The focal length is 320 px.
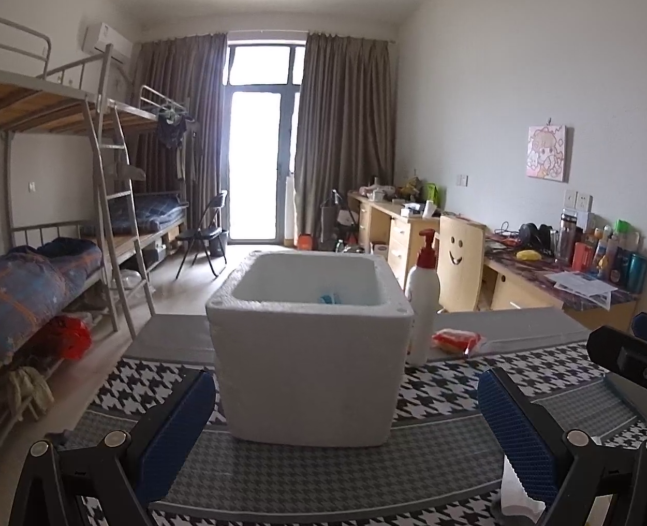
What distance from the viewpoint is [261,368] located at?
26.1 cm

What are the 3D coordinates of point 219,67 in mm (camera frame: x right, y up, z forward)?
(-1288, 2355, 3175)

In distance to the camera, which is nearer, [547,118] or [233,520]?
[233,520]

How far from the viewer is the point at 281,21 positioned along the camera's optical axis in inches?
121.43

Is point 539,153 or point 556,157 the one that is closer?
point 556,157

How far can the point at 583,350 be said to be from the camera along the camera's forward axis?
44.8 cm

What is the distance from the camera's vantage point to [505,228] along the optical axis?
1.608 meters

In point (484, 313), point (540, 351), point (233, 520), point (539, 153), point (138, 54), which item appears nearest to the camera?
point (233, 520)

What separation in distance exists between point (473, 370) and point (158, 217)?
3.105m

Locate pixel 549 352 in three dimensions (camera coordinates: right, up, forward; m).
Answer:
(0.410, -0.160, 0.458)

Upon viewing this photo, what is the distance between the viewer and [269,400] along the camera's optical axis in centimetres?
27.3

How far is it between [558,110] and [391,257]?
1497 mm

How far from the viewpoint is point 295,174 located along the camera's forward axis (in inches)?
145.92

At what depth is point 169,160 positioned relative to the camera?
339.5 centimetres

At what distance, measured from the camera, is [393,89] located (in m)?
3.503

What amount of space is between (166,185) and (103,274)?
7.031ft

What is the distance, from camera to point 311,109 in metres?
3.488

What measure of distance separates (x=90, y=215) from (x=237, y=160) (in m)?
1.882

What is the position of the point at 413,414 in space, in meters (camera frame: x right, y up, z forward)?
(0.106, -0.182, 0.341)

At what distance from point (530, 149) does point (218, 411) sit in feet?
6.137

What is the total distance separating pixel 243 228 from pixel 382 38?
305.2cm

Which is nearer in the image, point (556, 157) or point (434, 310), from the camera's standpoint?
point (434, 310)

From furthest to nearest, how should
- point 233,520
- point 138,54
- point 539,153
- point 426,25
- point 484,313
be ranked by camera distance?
1. point 138,54
2. point 426,25
3. point 539,153
4. point 484,313
5. point 233,520
